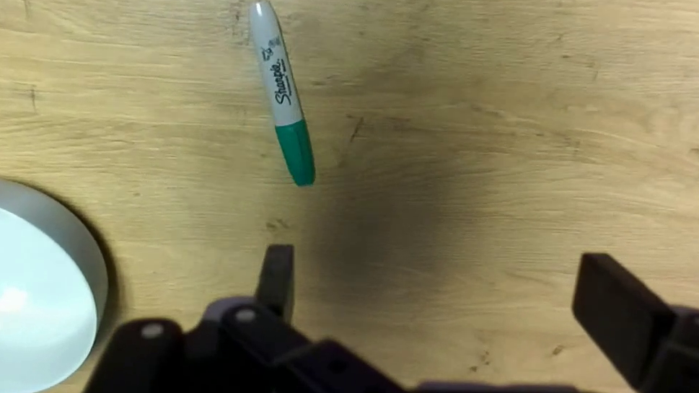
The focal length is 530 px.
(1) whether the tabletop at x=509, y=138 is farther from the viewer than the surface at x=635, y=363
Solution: Yep.
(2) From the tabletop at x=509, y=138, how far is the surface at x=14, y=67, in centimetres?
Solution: Around 37.6 centimetres.
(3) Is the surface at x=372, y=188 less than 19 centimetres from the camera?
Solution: Nope.
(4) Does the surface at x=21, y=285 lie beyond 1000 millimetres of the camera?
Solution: Nope.
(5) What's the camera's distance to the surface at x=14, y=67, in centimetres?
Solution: Around 37.5 centimetres.
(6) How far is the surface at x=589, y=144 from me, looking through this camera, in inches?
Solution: Around 17.3 inches.
